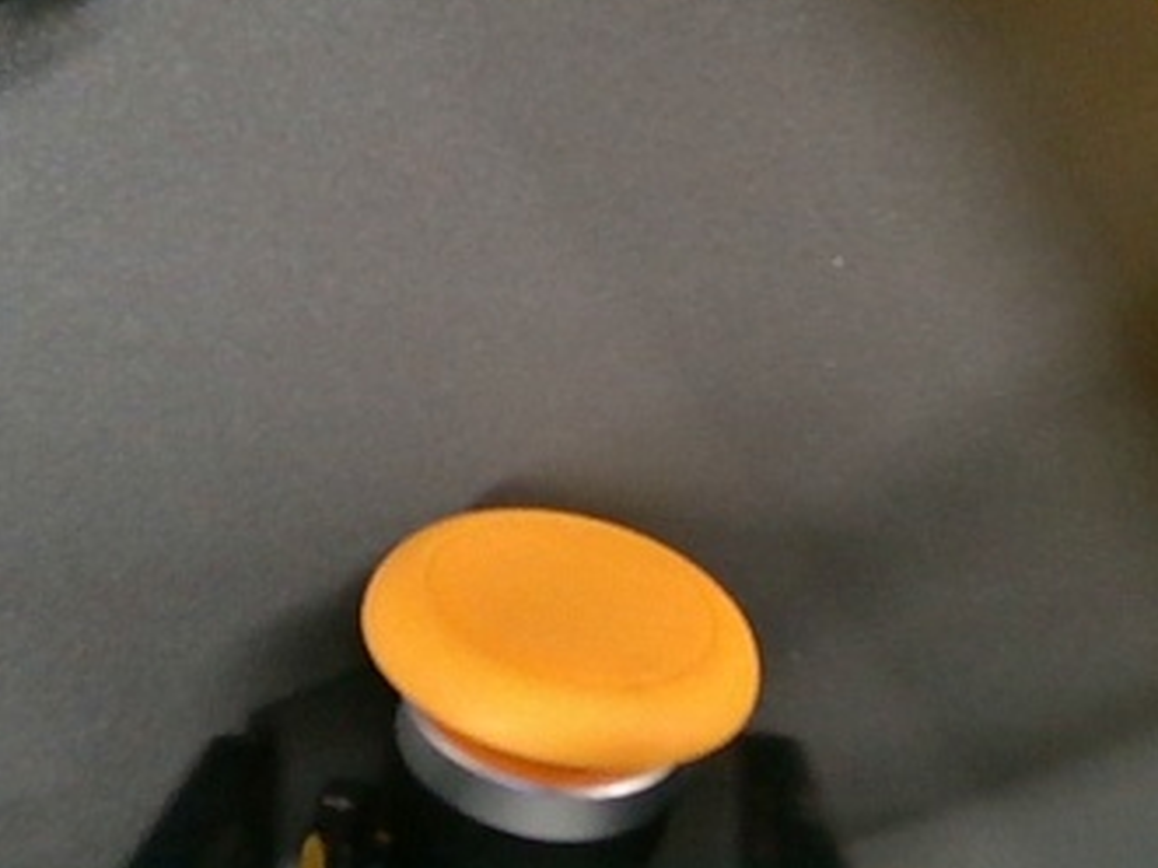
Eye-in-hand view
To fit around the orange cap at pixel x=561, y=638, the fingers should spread 1.5 in.
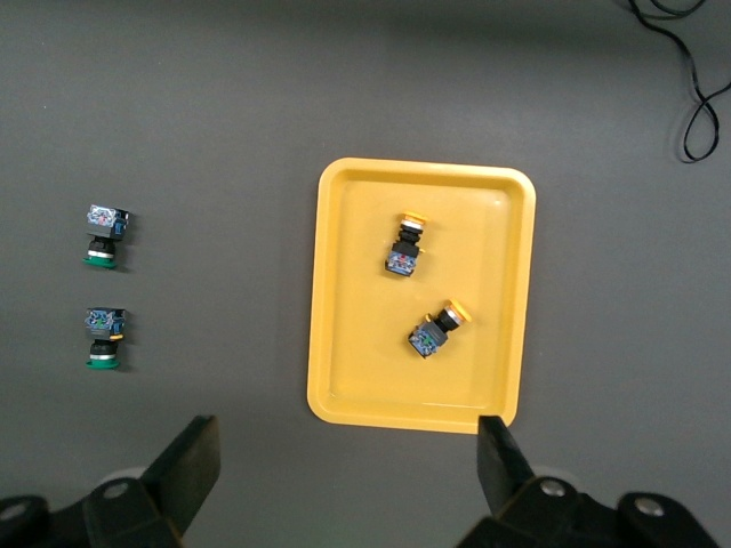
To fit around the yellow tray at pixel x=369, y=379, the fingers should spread 10.4 in.
